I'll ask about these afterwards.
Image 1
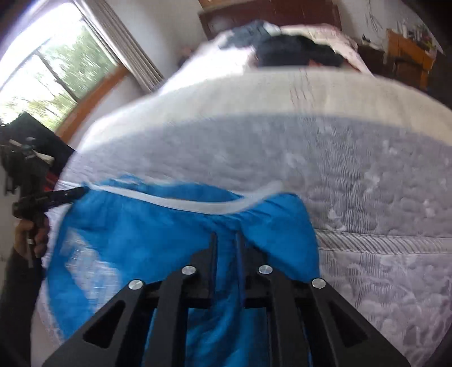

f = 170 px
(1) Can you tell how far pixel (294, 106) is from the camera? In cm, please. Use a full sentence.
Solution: By my estimate, pixel (294, 106) is 19.4 cm from the camera.
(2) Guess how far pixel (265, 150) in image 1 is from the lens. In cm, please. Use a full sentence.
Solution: Pixel (265, 150) in image 1 lies at roughly 18.4 cm from the camera.
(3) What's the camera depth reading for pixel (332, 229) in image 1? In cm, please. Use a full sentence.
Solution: The distance between the lens and pixel (332, 229) in image 1 is 13.1 cm.
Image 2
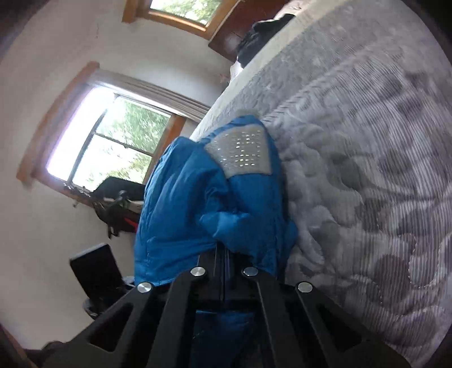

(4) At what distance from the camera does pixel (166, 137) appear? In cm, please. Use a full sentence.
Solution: Pixel (166, 137) has a depth from the camera of 204.6 cm.
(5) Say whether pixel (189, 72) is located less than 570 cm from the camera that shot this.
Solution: yes
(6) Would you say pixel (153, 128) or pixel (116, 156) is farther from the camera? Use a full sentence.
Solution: Of the pair pixel (153, 128) and pixel (116, 156), the one farther out is pixel (153, 128).
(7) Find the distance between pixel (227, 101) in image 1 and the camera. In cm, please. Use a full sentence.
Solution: The camera sees pixel (227, 101) in image 1 at a depth of 24.6 cm.
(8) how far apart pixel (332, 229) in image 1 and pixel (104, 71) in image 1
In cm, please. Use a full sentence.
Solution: A string stretched from pixel (332, 229) in image 1 to pixel (104, 71) in image 1 would measure 227.3 cm.
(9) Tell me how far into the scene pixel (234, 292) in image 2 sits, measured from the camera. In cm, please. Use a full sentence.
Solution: The camera sees pixel (234, 292) in image 2 at a depth of 7.1 cm.
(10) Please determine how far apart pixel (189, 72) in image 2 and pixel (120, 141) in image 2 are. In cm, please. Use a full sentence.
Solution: Pixel (189, 72) in image 2 and pixel (120, 141) in image 2 are 162.1 cm apart.
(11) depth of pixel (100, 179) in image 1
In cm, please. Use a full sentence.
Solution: The estimated depth of pixel (100, 179) in image 1 from the camera is 30.1 cm.
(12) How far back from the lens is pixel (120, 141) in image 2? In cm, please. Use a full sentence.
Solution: From where the picture was taken, pixel (120, 141) in image 2 is about 184.5 cm away.
